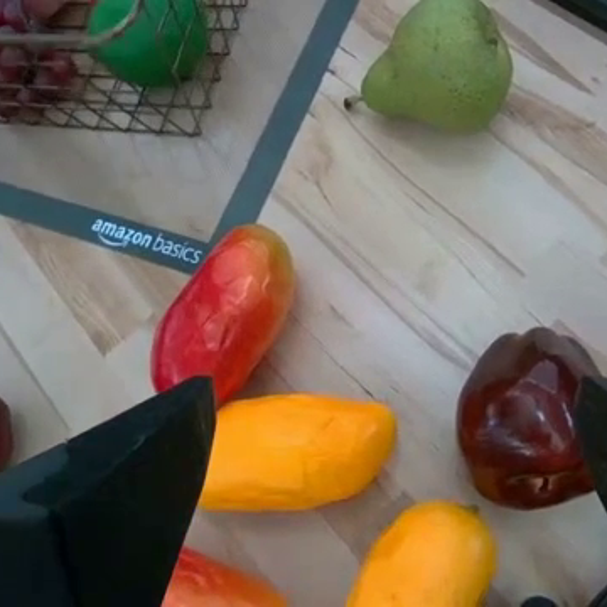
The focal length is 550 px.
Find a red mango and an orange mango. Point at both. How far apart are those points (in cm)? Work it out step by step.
Red mango: pixel (223, 311), depth: about 29.4 cm
Orange mango: pixel (290, 451), depth: about 26.8 cm
Gap across the image: about 7.8 cm
Depth gap = 29.4 - 26.8 = 2.6 cm
Straight-line distance = sqrt(gap across the image^2 + depth gap^2) = sqrt(7.8^2 + 2.6^2) = 8.2 cm
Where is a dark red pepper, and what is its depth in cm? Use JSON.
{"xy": [526, 422], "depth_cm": 23.8}
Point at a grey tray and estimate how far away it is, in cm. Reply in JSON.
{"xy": [290, 118], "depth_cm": 40.1}
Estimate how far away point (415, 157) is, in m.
0.372
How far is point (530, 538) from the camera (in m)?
0.284
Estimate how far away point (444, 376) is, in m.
0.319
